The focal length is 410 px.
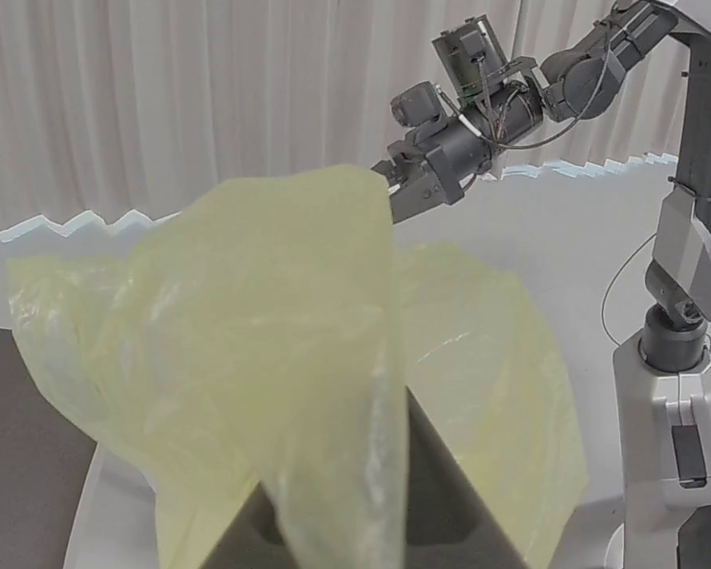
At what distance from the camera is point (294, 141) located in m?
1.387

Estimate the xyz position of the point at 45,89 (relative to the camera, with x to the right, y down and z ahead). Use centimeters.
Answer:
(-97.9, -54.5, 99.4)

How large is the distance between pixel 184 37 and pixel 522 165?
1.632m

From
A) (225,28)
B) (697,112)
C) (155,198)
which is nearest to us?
(697,112)

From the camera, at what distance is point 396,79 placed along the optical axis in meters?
1.340

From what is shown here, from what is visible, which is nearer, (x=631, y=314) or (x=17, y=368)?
(x=17, y=368)

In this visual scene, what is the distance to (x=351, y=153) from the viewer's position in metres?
1.480

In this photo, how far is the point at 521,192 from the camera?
1.774 meters

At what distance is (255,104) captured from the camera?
4.098 ft

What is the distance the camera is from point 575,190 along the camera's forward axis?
1830 mm

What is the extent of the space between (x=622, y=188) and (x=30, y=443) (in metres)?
2.343

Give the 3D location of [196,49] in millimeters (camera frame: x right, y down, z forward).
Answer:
(-494, -689, 1067)

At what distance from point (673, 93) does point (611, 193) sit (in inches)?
29.03

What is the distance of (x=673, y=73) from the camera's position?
1.642m

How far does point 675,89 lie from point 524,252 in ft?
4.762

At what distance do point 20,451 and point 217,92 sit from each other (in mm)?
1173

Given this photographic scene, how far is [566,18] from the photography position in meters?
1.296

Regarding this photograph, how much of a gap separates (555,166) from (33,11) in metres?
2.341

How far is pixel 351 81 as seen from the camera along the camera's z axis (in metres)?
1.296

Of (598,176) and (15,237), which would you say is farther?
(598,176)

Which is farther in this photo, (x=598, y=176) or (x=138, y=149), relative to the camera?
(x=598, y=176)

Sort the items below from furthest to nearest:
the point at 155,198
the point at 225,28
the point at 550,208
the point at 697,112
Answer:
the point at 550,208, the point at 155,198, the point at 225,28, the point at 697,112

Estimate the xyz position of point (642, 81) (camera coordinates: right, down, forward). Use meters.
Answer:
(1.477, -0.934, 1.649)
